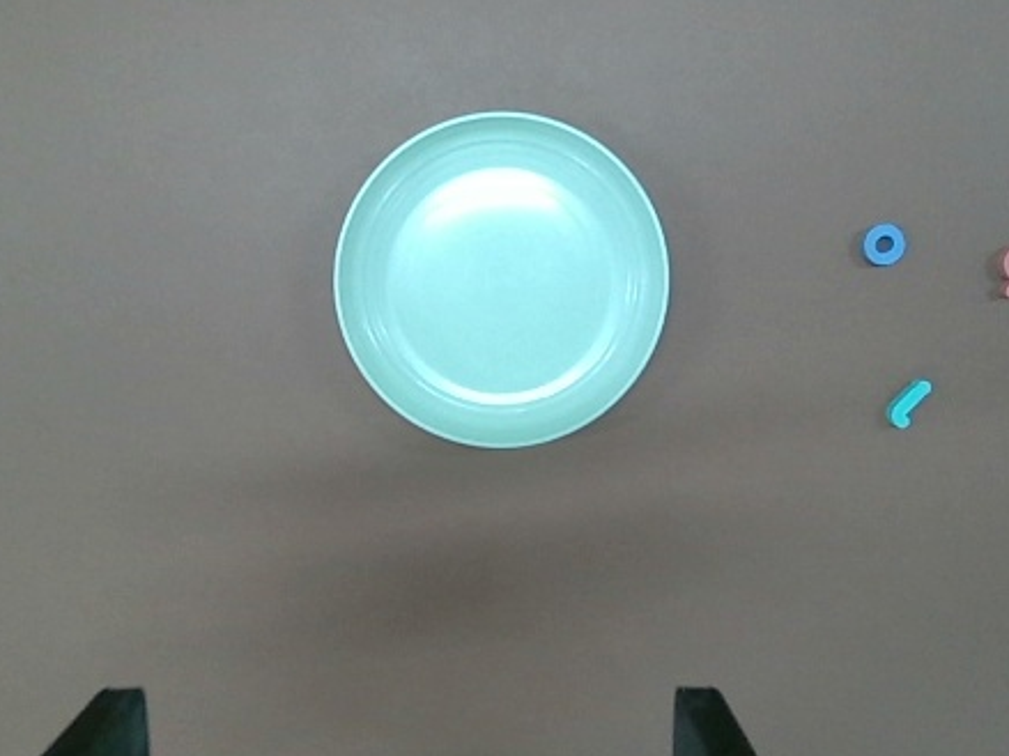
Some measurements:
What's the z-distance of the green plate at (502, 279) from the camera in cm? 54.6
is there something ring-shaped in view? yes, there's a small blue ring on the right side.
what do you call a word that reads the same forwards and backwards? it's called a palindrome.
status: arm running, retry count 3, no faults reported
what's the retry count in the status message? the retry count is 3.
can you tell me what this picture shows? it's a top-down view of a pale green plate on a plain surface, with a few small colorful pieces off to the right and two dark gripper tips at the bottom.
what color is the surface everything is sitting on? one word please gray
How wide is the green plate at (502, 279) from the gripper's point of view in cm? 19.7
